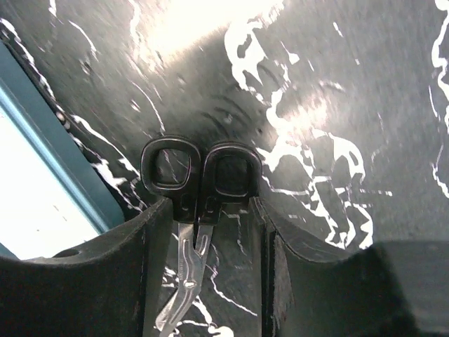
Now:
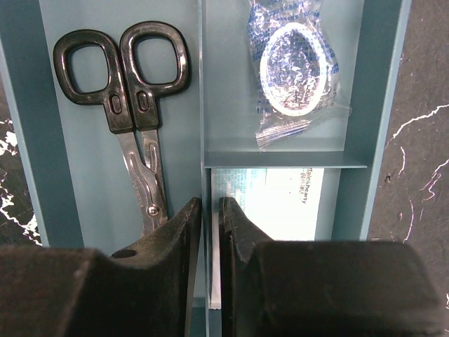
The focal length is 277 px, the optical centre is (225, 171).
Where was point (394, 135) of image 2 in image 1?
[52, 12]
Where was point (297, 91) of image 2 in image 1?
out of view
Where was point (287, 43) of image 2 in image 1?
out of view
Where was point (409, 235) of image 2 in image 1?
[163, 123]
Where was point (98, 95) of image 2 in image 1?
moved
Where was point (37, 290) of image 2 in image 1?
on the gripper
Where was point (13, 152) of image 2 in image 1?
out of view
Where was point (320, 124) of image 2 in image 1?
out of view
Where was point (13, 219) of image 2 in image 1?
out of view
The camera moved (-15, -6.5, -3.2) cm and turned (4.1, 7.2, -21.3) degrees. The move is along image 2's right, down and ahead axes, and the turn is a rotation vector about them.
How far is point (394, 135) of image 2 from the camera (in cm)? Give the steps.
Match in image 1: (52, 12)
Lens distortion: small
Without the rotation = (52, 12) rotated by (-4.1, -7.2, 21.3) degrees = (81, -32)
Shift in x = 81 - 394 = -313 px
Pixels from centre = 81 - 225 = -144 px
Depth = (focal length · move right - pixels from centre · move ahead) / shift = (277 · (-15) - (-144) · (-3.2)) / (-313) = (-4155 - 460.8) / (-313) = -4615.8 / (-313) = 14.7 cm
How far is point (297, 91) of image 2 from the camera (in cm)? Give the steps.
Match in image 1: out of view, so can't triangulate
Depth by eye ≈ 11.7 cm
